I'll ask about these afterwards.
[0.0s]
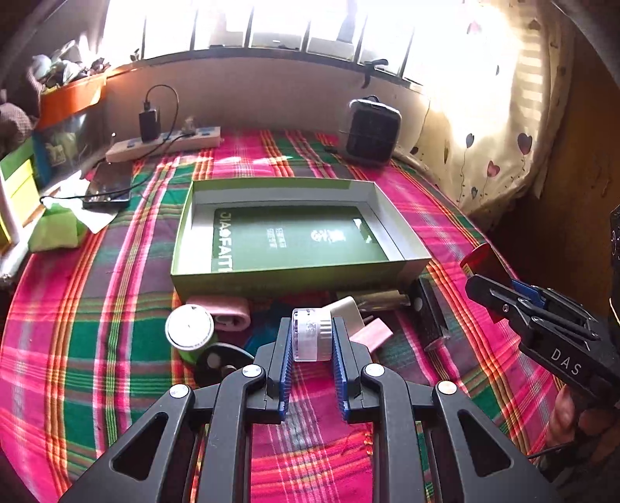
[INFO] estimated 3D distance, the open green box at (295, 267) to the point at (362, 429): 0.133 m
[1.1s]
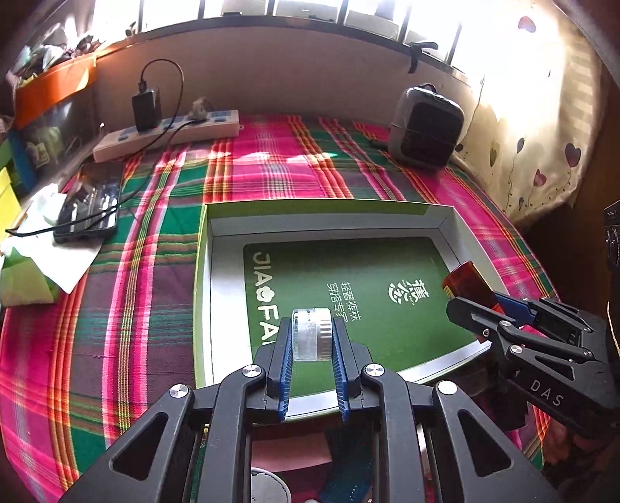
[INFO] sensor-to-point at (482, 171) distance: 0.473 m
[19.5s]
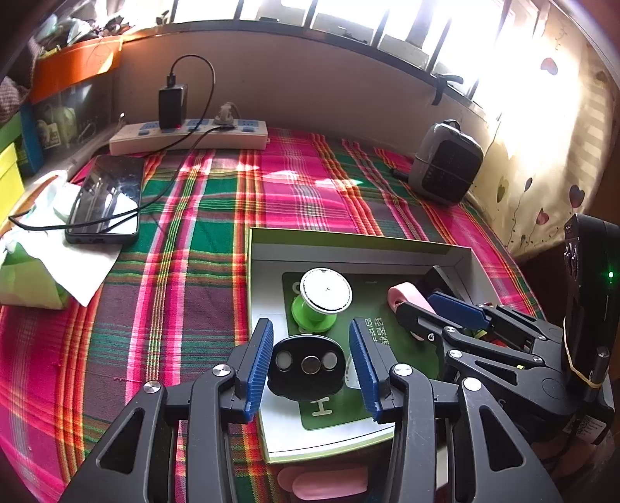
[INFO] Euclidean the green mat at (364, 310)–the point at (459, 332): 0.080 m
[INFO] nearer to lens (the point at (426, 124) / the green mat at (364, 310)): The green mat at (364, 310)
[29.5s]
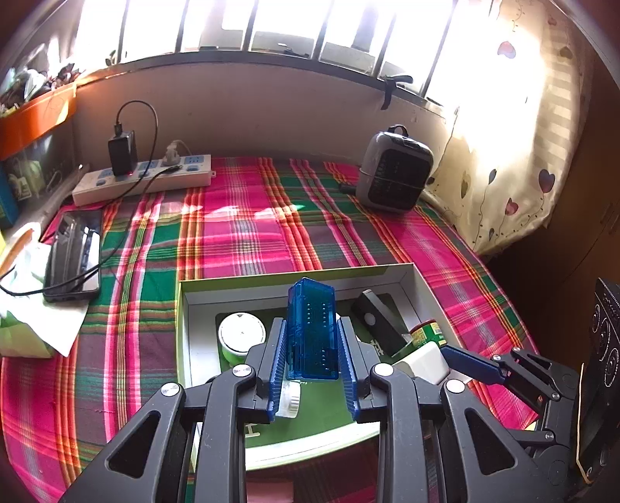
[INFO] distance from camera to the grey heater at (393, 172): 0.342 m
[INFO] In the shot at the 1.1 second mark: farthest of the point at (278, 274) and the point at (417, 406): The point at (278, 274)
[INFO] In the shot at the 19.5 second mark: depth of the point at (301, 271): 0.194 m
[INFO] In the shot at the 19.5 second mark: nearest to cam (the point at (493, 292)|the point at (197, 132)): The point at (493, 292)
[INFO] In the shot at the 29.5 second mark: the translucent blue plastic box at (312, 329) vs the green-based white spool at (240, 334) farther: The green-based white spool
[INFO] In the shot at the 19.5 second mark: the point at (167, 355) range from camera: 0.126 m
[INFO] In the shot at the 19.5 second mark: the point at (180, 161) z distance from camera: 0.264 m
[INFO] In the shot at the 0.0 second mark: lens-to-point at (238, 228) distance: 0.254 m
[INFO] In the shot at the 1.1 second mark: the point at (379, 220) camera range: 0.214 m
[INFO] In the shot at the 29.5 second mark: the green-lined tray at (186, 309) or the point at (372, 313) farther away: The point at (372, 313)
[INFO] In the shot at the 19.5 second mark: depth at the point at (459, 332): 0.123 m
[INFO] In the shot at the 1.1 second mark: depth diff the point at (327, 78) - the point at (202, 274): 0.243 m
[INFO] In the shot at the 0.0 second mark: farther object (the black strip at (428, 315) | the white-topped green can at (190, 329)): The black strip
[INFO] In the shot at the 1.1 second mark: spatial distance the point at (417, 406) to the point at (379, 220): 0.178 m
